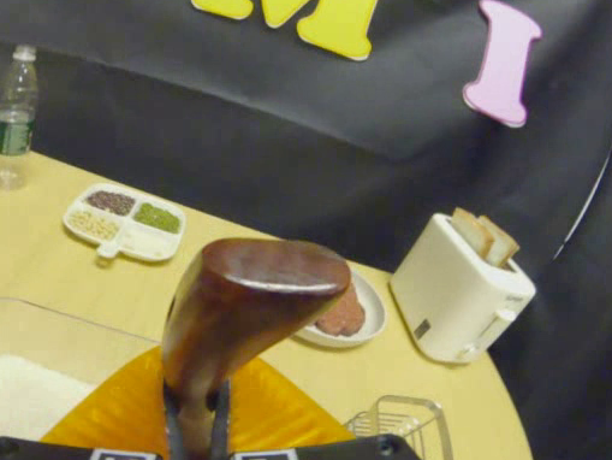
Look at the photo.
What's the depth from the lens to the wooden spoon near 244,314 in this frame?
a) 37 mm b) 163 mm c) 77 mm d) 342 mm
c)
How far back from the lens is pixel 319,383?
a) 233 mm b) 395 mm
b)
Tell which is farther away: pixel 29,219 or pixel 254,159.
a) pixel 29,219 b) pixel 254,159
b)
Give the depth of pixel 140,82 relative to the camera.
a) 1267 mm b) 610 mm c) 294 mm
b)
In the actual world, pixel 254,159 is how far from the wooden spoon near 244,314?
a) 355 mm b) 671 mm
b)
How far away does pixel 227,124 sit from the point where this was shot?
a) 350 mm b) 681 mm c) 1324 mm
b)
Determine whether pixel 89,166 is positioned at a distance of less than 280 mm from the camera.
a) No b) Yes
a)
